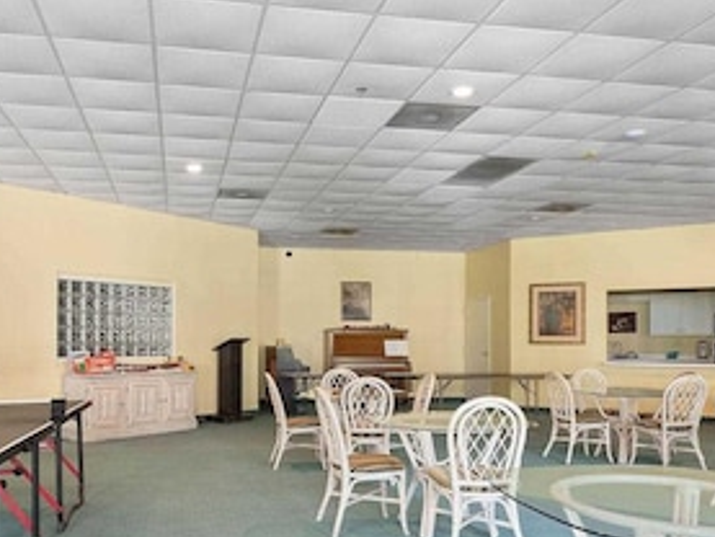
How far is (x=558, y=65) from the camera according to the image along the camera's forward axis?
442cm

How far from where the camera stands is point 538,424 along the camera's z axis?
30.2 ft

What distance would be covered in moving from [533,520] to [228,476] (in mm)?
2602

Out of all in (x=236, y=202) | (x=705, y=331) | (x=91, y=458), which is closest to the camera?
(x=91, y=458)

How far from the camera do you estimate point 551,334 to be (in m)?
10.9

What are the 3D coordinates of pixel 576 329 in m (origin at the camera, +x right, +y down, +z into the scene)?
(3.51, 1.06, 10.77)

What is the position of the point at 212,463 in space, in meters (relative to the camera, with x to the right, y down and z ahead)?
(-1.46, 1.94, 5.97)

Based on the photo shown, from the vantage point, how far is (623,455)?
252 inches

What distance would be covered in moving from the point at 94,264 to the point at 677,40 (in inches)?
260

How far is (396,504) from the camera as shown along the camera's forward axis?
4635mm

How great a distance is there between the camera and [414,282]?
12.7m

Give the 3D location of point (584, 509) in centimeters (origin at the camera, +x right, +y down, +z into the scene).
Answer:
(69, 76, 198)

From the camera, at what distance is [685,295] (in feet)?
35.6

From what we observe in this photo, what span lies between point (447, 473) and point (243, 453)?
3.53 meters

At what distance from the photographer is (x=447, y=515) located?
4365 millimetres

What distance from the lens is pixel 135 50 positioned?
3883 mm

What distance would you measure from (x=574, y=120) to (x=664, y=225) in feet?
19.1

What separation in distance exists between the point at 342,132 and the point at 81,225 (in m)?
4.00

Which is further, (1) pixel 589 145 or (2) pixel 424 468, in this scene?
(1) pixel 589 145

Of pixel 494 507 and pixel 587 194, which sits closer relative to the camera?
pixel 494 507

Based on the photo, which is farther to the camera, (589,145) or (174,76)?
(589,145)

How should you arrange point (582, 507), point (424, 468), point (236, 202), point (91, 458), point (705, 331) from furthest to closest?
1. point (705, 331)
2. point (236, 202)
3. point (91, 458)
4. point (424, 468)
5. point (582, 507)

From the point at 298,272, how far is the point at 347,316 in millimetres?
1284
